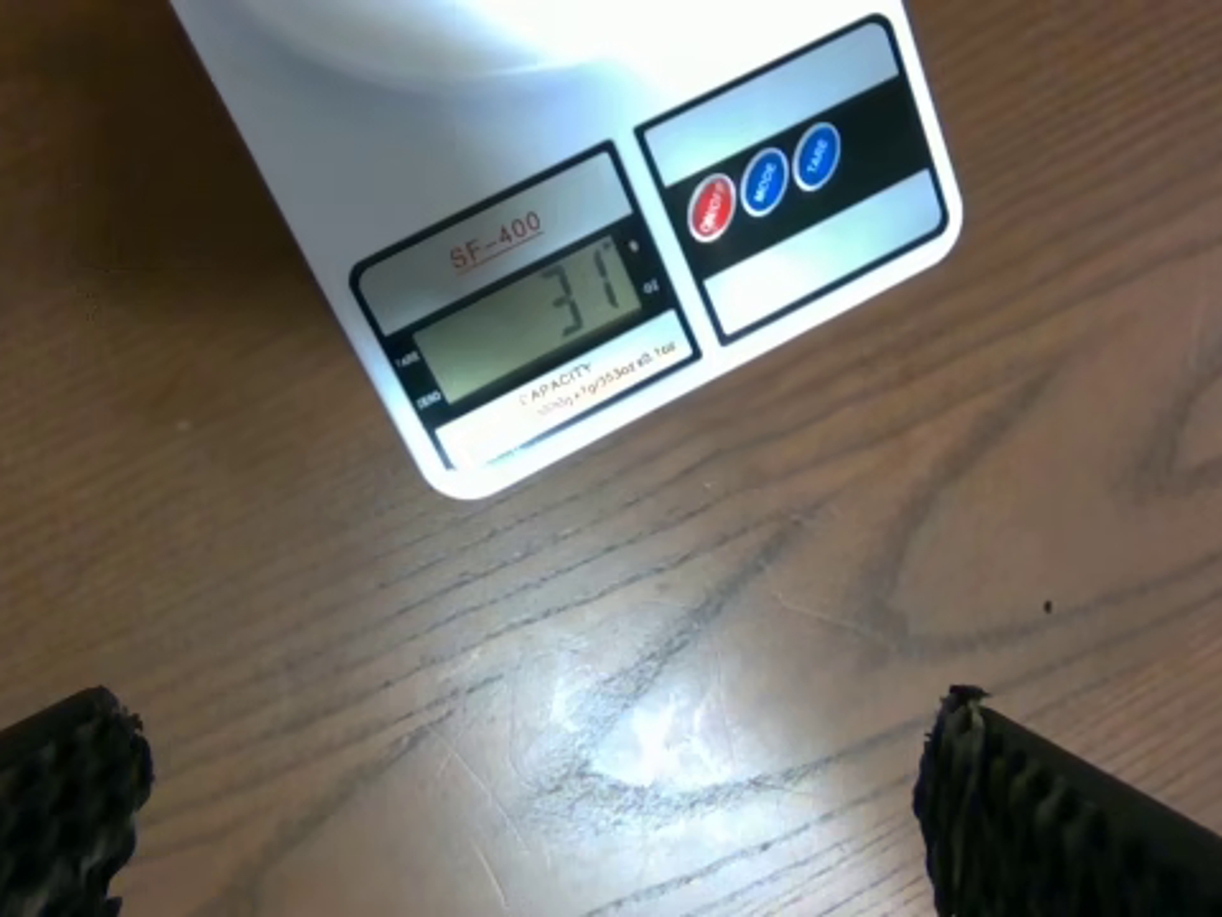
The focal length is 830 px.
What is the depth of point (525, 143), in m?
0.183
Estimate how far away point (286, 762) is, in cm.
21.4
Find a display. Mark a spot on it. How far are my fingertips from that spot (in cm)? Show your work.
Where the fingertips would meet: at (536, 752), depth ~ 9.5 cm
Display: at (574, 296), depth ~ 19.2 cm
Ahead = object depth - fingertip depth = 19.2 - 9.5 = 9.7 cm
Right of the fingertips ~ 0.8 cm
Down from the fingertips ~ -7.2 cm
Distance = sqrt(ahead**2 + right**2 + down**2) = sqrt(9.7**2 + 0.8**2 + (-7.2)**2) = 12.1 cm
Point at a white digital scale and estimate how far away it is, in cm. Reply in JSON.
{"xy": [602, 187], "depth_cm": 18.8}
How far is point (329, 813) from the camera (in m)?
0.217
